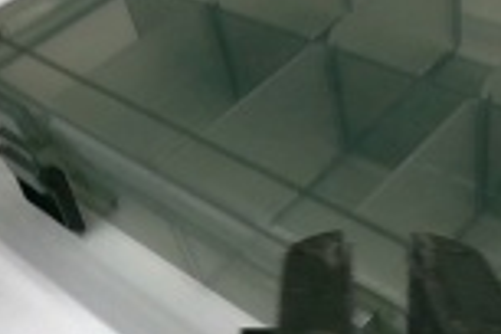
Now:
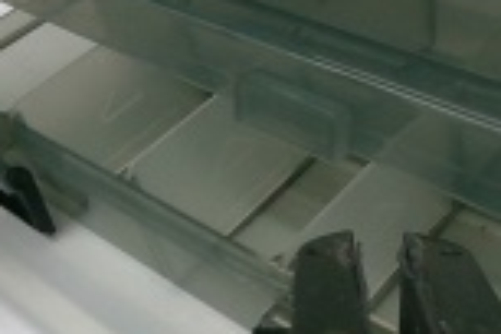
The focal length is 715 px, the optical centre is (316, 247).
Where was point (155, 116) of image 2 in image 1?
[182, 116]
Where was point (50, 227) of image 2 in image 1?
[80, 225]
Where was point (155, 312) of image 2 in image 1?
[182, 311]
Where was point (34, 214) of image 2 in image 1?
[65, 212]
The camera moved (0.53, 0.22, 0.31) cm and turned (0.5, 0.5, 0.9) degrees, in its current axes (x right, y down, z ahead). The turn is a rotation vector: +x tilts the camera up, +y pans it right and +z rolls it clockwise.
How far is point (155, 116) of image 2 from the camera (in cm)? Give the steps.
In image 1: (182, 116)
Lens distortion: small
Corrected for the turn = (182, 116) rotated by (-0.5, -0.5, -0.9) degrees = (174, 124)
Parallax in x = 174 - 155 = 19 px
Pixels from centre = 174 - 316 = -142 px
Depth = (focal length · move right - pixels from centre · move ahead) / parallax = (715 · 0.53 - (-142) · 0.31) / 19 = (378.95 - (-44.02)) / 19 = 422.97 / 19 = 22.3 cm
